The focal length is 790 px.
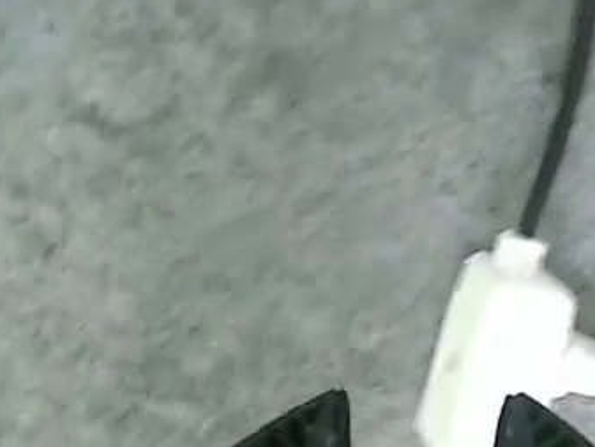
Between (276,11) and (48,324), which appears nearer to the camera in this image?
(276,11)

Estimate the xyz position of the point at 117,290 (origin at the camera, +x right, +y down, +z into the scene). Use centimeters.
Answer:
(-4.4, 1.7, 20.5)

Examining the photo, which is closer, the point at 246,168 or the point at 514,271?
the point at 514,271

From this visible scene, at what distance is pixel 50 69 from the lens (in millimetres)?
194

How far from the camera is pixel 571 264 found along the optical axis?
7.44 inches

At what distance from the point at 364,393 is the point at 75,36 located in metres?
0.108

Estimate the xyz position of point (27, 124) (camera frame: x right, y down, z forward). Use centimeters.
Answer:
(-6.1, -2.2, 19.7)

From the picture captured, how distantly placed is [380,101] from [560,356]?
7.2 centimetres

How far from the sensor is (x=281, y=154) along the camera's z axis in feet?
0.630

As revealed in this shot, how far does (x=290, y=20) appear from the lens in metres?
0.185

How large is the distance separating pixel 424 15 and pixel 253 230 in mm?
64

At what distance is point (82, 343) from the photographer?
0.210 metres

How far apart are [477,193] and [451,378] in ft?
0.147

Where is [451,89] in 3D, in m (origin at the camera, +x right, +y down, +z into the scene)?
(0.035, -0.031, 0.184)

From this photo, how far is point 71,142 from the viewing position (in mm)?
197

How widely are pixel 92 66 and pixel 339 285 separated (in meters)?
0.075

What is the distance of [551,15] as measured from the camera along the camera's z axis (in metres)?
0.177

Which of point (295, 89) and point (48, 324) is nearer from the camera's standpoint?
point (295, 89)

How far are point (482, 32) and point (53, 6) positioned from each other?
3.73 inches

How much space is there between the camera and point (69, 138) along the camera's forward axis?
0.197m

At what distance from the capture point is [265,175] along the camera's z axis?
0.194 meters
